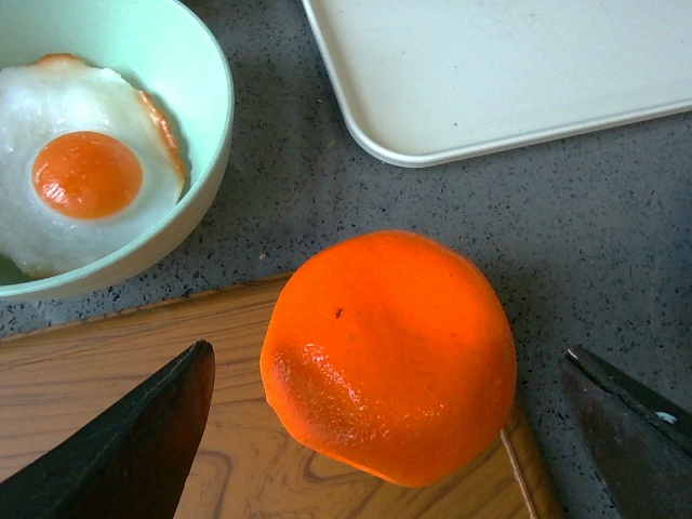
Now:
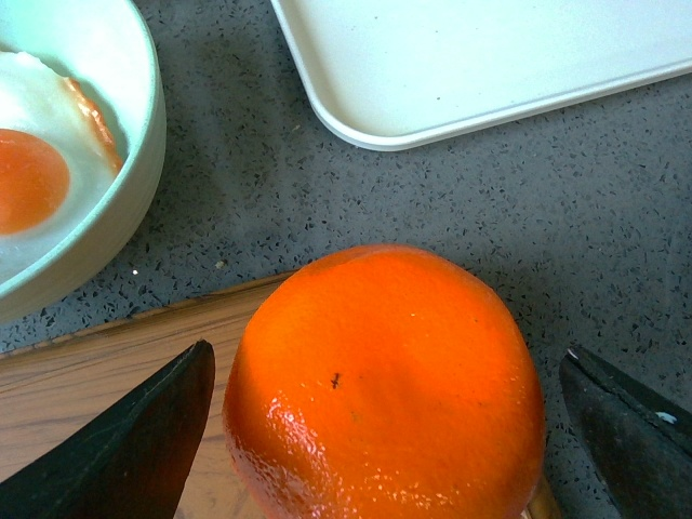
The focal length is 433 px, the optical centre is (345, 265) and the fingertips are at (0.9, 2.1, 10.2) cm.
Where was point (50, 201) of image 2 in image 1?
[128, 194]
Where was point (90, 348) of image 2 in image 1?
[155, 319]
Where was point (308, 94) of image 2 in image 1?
[343, 114]
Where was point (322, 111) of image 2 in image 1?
[355, 129]
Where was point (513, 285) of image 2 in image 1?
[514, 289]
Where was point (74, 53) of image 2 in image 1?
[150, 70]
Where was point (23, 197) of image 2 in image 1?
[107, 189]
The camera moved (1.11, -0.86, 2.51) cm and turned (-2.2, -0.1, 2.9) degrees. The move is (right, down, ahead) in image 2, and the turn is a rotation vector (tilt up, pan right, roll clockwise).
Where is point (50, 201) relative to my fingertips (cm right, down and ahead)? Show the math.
Same point in image 1: (128, 194)
Lens distortion: small
With the camera's turn undone = (128, 194) rotated by (2.2, 0.1, -2.9) degrees = (124, 188)
Parallax in x = 124 − 50 = 74 px
Pixels from centre = 124 − 345 = -221 px
Depth = (focal length × move right − pixels from centre × move ahead) / parallax = (433 × 1.11 − (-221) × 2.51) / 74 = (480.63 − (-554.71)) / 74 = 1035.34 / 74 = 14.0 cm
Right of the camera = (x − centre x) × depth / focal length = (50 − 345) × 14.0 / 433 = -9.5 cm
Down from the camera = (y − centre y) × depth / focal length = (201 − 265) × 14.0 / 433 = -2.1 cm
From the fingertips = (right, down, depth) − fingertips = (-9.5, -2.1, 14.0) − (0.9, 2.1, 10.2) = (-10.4, -4.2, 3.8) cm
Would closing now pinch that exact spot? no
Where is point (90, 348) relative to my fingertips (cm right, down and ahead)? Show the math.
Same point in image 1: (155, 319)
Lens distortion: small
With the camera's turn undone = (155, 319) rotated by (2.2, 0.1, -2.9) degrees = (159, 312)
Parallax in x = 159 − 90 = 69 px
Pixels from centre = 159 − 345 = -186 px
Depth = (focal length × move right − pixels from centre × move ahead) / parallax = (433 × 1.11 − (-186) × 2.51) / 69 = (480.63 − (-466.86)) / 69 = 947.49 / 69 = 13.7 cm
Right of the camera ≈ -8.2 cm
Down from the camera ≈ 2.7 cm
From the fingertips = (right, down, depth) − fingertips = (-8.2, 2.7, 13.7) − (0.9, 2.1, 10.2) = (-9.1, 0.6, 3.5) cm
Would closing now pinch that exact spot? no
